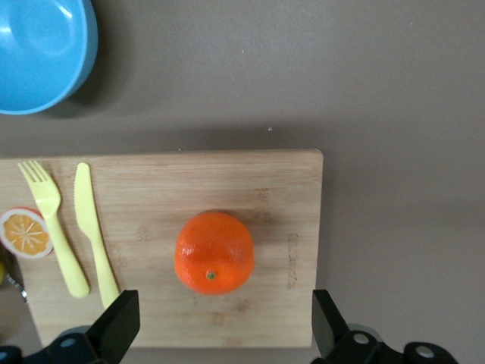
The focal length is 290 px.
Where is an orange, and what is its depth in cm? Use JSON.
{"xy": [214, 248], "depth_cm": 24.7}
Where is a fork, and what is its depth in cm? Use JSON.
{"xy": [44, 189], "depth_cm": 28.5}
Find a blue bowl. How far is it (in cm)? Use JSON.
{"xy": [48, 36], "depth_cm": 25.1}
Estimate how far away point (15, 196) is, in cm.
29.3
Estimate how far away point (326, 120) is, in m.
0.275
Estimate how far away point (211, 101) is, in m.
0.272
